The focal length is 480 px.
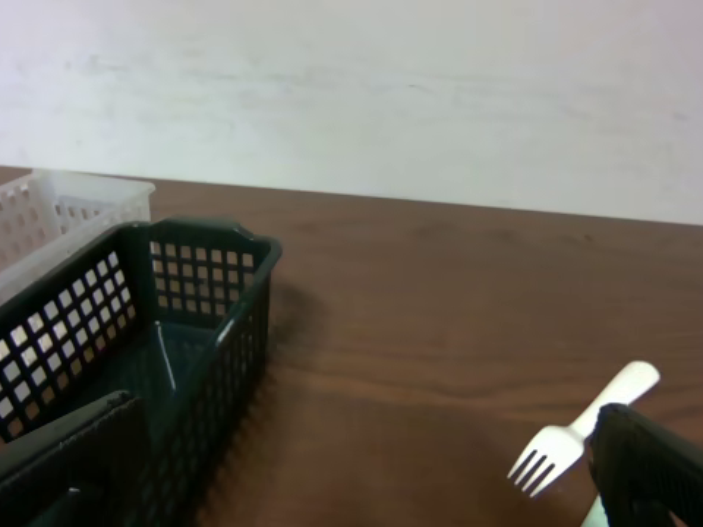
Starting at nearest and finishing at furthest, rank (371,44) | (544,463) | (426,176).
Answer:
(544,463) < (371,44) < (426,176)

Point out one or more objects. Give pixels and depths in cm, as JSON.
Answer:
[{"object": "black basket", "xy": [76, 352], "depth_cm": 31.0}]

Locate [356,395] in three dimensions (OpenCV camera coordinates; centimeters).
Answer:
(0.4, 9.1, 32.6)

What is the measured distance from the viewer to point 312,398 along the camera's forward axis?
324 millimetres

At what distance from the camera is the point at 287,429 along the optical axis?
30.1 centimetres

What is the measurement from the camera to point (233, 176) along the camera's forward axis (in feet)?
2.04

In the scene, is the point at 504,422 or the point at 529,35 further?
the point at 529,35

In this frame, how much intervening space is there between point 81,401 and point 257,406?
11.3 cm

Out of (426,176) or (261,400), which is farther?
(426,176)

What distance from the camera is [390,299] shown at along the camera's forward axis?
0.42m

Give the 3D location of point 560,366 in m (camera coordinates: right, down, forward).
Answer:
(0.158, 0.078, 0.353)

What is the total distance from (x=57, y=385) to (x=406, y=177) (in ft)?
1.38

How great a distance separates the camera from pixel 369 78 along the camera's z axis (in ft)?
1.73

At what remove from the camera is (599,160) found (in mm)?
540

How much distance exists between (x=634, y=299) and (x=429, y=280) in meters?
0.19

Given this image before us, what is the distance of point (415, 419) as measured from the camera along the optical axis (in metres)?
0.31

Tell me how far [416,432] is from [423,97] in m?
0.37

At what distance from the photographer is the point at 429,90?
52.3cm
